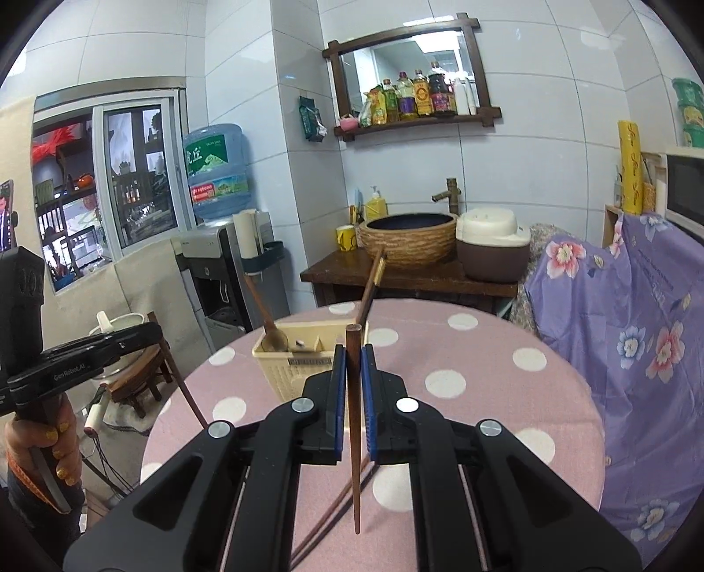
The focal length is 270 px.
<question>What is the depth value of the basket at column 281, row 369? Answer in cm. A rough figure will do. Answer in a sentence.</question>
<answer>Relative to the camera, the basket at column 281, row 369 sits at a depth of 31 cm.</answer>
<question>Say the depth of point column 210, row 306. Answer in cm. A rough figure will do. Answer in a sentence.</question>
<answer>Point column 210, row 306 lies at roughly 112 cm from the camera.</answer>
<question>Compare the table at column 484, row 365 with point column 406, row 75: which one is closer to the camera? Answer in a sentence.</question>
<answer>Between point column 406, row 75 and the table at column 484, row 365, the nearer to the camera turns out to be the table at column 484, row 365.</answer>
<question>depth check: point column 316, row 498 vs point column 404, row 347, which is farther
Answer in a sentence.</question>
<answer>Between point column 404, row 347 and point column 316, row 498, the one that lies farther from the camera is point column 404, row 347.</answer>
